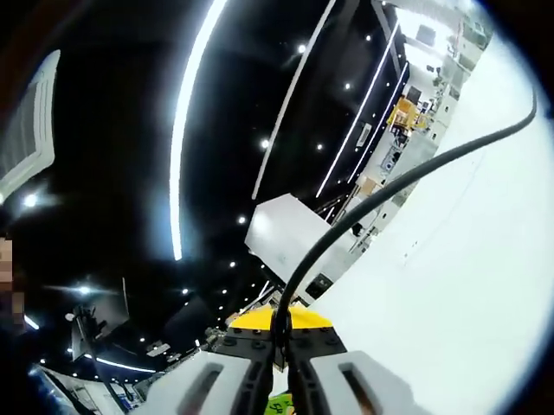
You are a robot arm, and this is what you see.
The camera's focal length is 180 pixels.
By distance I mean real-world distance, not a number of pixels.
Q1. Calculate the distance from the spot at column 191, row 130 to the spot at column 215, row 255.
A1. The real-world distance between the spot at column 191, row 130 and the spot at column 215, row 255 is approximately 2.64 m.

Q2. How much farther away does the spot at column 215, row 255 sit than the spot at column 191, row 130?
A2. The range offset of the spot at column 215, row 255 beyond the spot at column 191, row 130 is 1.81 m.

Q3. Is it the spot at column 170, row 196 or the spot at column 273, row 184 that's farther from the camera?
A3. In terms of distance to the camera, between the spot at column 170, row 196 and the spot at column 273, row 184 the larger belongs to the spot at column 273, row 184.

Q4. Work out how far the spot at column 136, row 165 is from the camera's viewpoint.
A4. Measured from the camera, the spot at column 136, row 165 is 1.58 m away.

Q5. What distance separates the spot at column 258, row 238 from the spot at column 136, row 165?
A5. The Euclidean distance from the spot at column 258, row 238 to the spot at column 136, row 165 measures 2.52 m.

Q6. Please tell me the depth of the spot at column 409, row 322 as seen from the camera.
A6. The range from the camera to the spot at column 409, row 322 is 0.15 m.

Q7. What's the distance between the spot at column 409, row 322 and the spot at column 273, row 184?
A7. A string stretched from the spot at column 409, row 322 to the spot at column 273, row 184 would measure 3.80 m.

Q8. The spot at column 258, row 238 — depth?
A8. From where the picture was taken, the spot at column 258, row 238 is about 3.52 m away.

